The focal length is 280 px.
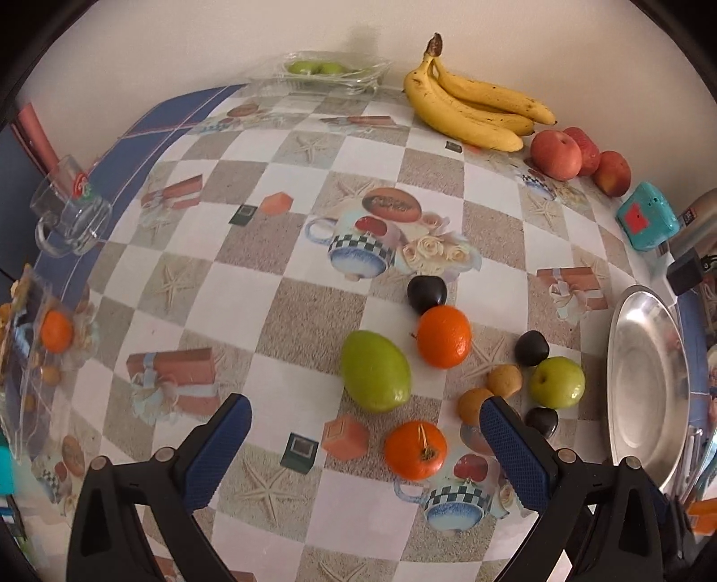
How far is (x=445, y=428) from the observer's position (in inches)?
6.65

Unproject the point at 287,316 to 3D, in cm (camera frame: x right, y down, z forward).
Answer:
(-5.4, 0.1, 19.1)

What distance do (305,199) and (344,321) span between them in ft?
0.397

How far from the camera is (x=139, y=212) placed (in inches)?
8.80

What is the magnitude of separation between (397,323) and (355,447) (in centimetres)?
9.0

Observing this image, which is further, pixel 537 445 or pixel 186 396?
pixel 186 396

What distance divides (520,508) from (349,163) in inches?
13.50

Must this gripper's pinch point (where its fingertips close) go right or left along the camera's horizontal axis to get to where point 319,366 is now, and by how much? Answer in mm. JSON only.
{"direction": "left", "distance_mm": 29}

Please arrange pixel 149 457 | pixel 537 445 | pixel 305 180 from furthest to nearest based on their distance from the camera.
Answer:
pixel 305 180, pixel 149 457, pixel 537 445

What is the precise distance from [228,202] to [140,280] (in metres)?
0.114

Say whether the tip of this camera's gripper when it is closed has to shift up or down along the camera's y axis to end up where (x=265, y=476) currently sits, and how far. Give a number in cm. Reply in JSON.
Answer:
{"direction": "down", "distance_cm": 7.1}

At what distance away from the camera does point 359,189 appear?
23.5 cm

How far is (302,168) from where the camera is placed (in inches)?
9.54

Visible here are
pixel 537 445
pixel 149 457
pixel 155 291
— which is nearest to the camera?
pixel 537 445

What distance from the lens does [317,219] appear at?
0.221m

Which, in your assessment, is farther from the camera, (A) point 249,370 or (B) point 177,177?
(B) point 177,177

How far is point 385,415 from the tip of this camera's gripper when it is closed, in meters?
0.053

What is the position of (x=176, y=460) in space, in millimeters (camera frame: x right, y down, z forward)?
(-56, 44, 60)

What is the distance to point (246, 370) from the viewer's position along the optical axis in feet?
0.577

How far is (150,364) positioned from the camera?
0.170 metres

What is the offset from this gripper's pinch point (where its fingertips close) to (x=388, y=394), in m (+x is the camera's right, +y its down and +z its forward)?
(0.014, 0.008, 0.015)

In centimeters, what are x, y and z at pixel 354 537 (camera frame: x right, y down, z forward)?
(-0.6, 14.7, 13.8)

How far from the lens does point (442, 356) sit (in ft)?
0.518

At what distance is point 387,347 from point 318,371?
0.053m

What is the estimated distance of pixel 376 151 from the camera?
0.255m

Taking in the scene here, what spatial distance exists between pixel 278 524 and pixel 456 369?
16.5cm
